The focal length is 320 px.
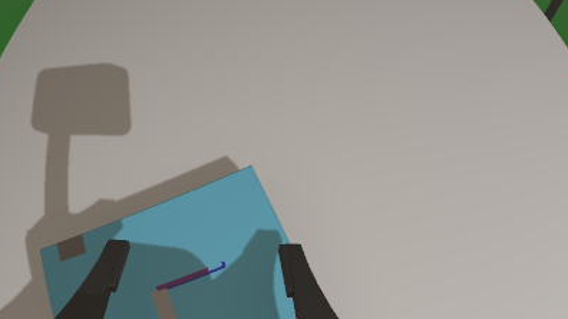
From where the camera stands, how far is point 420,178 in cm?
18.3

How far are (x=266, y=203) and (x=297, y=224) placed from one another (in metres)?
0.031

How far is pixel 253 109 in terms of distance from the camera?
0.650ft

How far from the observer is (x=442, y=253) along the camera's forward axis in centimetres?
16.4

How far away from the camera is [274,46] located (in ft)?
0.735

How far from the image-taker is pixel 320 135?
0.631 feet

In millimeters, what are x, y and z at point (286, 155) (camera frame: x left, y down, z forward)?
(-1, -2, 185)

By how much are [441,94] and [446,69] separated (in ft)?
0.094

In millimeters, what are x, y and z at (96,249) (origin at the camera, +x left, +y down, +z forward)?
(88, 45, 129)

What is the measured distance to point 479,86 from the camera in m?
0.219

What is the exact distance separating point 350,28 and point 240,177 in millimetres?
162

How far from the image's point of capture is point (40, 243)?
14.9 centimetres

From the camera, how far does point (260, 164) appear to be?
18.2 cm

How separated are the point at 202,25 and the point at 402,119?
16.9 centimetres
